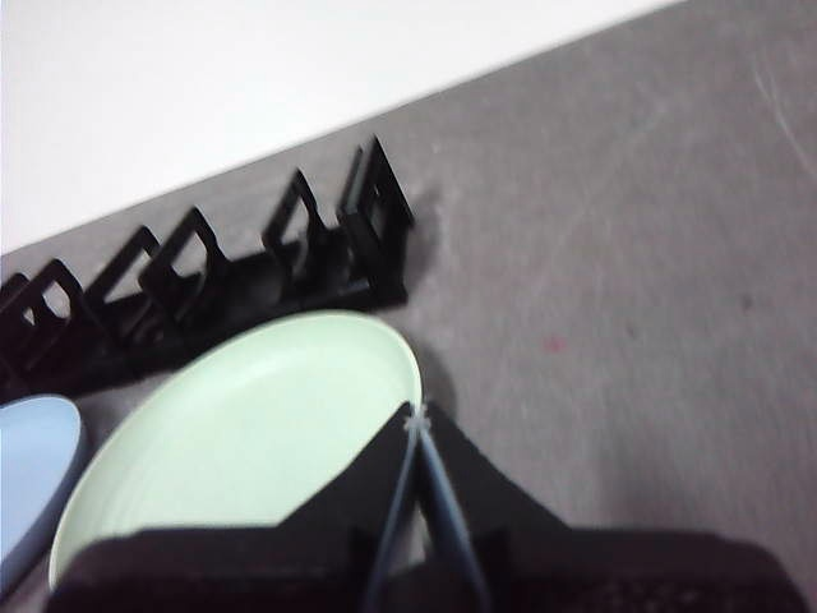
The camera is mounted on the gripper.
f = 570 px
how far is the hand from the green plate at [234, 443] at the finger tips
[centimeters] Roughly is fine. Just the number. 23
